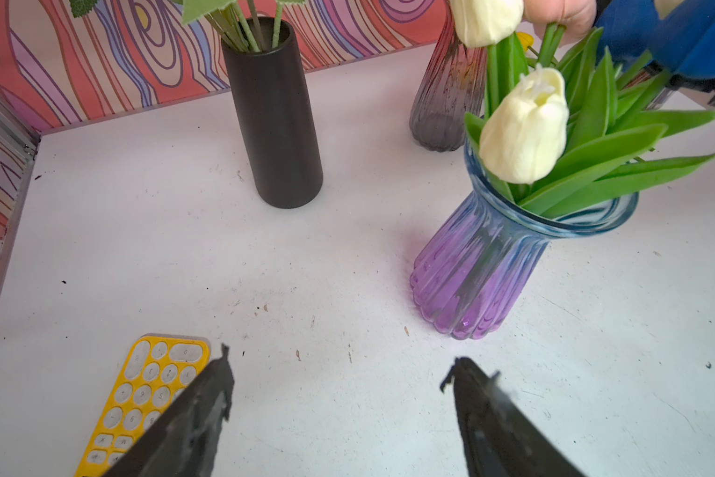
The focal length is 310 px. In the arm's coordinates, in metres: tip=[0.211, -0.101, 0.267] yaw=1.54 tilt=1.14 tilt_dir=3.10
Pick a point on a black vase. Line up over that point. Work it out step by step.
Black vase: at (275, 118)
Going straight down, the gripper lands at: (335, 436)
Offset right in the picture ≈ -0.064 m
Offset up in the picture ≈ 0.246 m
Picture right, in the arm's axes = (cos(yaw), sin(yaw)) = (cos(1.54), sin(1.54)) = (0.031, 1.000)
Picture up, in the arm's axes = (-sin(yaw), cos(yaw)) = (-1.000, 0.031)
Move = offset right × picture right + offset up × picture up = -0.064 × (0.031, 1.000) + 0.246 × (-1.000, 0.031) = (-0.248, -0.056) m
New position = tip + move = (0.211, -0.101) + (-0.248, -0.056) = (-0.037, -0.157) m
Length of the move = √((-0.248)² + (-0.056)²) = 0.254 m
Lined up before moving (within 0.02 m)? 0.254 ≥ 0.02, so no
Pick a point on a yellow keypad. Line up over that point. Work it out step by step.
Yellow keypad: at (150, 392)
Going straight down, the gripper lands at: (335, 436)
Offset right in the picture ≈ -0.186 m
Offset up in the picture ≈ 0.034 m
Picture right, in the arm's axes = (cos(yaw), sin(yaw)) = (cos(1.54), sin(1.54)) = (0.031, 1.000)
Picture up, in the arm's axes = (-sin(yaw), cos(yaw)) = (-1.000, 0.031)
Move = offset right × picture right + offset up × picture up = -0.186 × (0.031, 1.000) + 0.034 × (-1.000, 0.031) = (-0.040, -0.185) m
New position = tip + move = (0.211, -0.101) + (-0.040, -0.185) = (0.171, -0.286) m
Length of the move = √((-0.040)² + (-0.185)²) = 0.189 m
Lined up before moving (within 0.02 m)? 0.189 ≥ 0.02, so no
